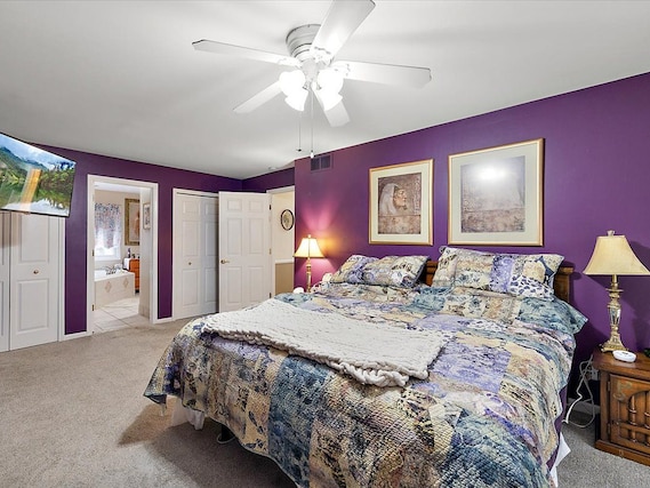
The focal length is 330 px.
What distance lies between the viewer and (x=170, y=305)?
4912 millimetres

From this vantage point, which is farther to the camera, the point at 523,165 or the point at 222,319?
the point at 523,165

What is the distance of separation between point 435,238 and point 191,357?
94.6 inches

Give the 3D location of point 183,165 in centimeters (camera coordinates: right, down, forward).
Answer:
(-206, -114, 476)

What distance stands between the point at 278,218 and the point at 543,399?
5206 millimetres

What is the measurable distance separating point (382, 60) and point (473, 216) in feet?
5.35

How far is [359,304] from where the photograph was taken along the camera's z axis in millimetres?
2596

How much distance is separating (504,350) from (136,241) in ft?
26.5

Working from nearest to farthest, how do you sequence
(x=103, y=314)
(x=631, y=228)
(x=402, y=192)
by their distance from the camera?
1. (x=631, y=228)
2. (x=402, y=192)
3. (x=103, y=314)

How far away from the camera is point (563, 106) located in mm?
2633

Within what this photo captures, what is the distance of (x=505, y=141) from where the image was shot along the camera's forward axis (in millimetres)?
2888

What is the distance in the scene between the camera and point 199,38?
1.82 m

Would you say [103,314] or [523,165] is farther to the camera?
[103,314]

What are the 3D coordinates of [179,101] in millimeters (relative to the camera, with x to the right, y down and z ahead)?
(-1160, -1136, 2610)

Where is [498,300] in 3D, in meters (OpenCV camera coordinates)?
(1.19, 0.39, 2.37)

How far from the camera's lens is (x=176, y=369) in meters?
2.01

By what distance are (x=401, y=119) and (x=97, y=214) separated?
23.0 feet

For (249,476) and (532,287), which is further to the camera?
(532,287)

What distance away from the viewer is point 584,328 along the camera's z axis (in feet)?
8.36

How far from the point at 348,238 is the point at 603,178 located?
2.28 meters

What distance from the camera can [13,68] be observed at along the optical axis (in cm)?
206

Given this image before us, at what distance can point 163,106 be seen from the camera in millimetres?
2717

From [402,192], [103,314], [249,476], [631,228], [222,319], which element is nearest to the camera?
[249,476]
